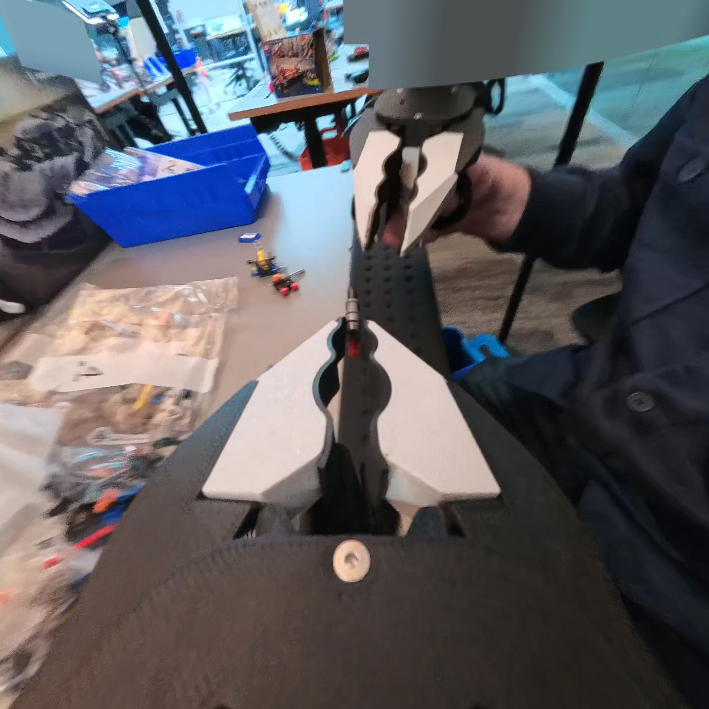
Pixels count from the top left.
Q: How far from the camera would you say the blue bin at x=173, y=199 is? Reply in plain English.
A: The blue bin at x=173, y=199 sits about 49.6 cm away.
Q: Need to know if the grey table at x=307, y=207 is further from the camera than pixel x=60, y=632.
A: Yep
Q: Is pixel x=586, y=402 nearer the camera than pixel x=429, y=424 is?
A: Nope
Q: What depth does the camera see pixel x=151, y=124 at? Reply in plain English.
A: It's about 245.9 cm away.
Q: Depth-wise, pixel x=308, y=229 or pixel x=698, y=668: which comes first? Reply in plain English.
A: I'd say pixel x=698, y=668.
Q: What's the camera depth reading for pixel x=493, y=223? Reply in plain English.
A: It's about 30.7 cm away.
Q: How far is the grey table at x=307, y=207 located from pixel x=698, y=668? Reply in plain English.
A: I get 67.9 cm.
